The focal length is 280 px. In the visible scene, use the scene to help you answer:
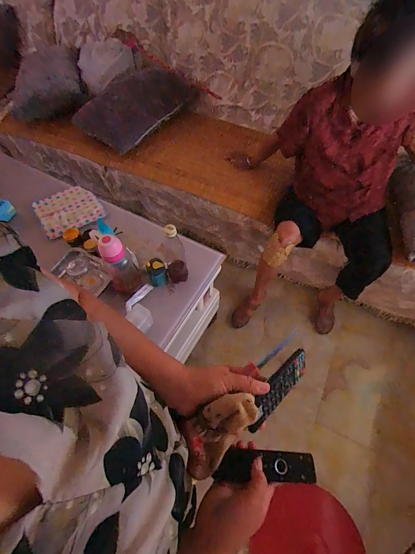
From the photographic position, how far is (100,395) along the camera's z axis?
0.708ft

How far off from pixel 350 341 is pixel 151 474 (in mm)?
1386

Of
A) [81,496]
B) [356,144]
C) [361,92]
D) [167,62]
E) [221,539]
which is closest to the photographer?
[81,496]

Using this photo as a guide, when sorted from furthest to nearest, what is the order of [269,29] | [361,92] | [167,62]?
[167,62]
[269,29]
[361,92]

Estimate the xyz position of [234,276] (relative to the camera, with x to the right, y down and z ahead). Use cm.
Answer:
(14.8, -0.4, 154.9)

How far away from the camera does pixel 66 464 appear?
0.191m

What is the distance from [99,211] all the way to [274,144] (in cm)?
84.9

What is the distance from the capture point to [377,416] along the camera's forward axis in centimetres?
125.6

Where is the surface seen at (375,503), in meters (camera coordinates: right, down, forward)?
(0.634, 0.854, 1.064)

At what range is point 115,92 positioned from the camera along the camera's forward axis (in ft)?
5.669

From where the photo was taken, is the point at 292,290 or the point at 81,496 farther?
the point at 292,290

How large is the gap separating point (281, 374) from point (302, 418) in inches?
38.80

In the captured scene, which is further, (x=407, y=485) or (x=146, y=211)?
(x=146, y=211)

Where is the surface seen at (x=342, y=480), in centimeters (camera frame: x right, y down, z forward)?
(54.2, 81.4, 112.4)

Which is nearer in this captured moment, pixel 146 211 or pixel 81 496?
pixel 81 496

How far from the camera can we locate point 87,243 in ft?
3.104

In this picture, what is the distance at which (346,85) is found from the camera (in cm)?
86.4

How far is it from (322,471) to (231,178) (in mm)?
1349

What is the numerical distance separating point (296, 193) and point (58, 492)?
1.263m

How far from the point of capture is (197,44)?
155.3cm

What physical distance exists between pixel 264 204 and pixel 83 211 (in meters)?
0.802

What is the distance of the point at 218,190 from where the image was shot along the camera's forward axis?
1.370 meters

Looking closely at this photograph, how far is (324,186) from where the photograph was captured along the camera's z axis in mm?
1151
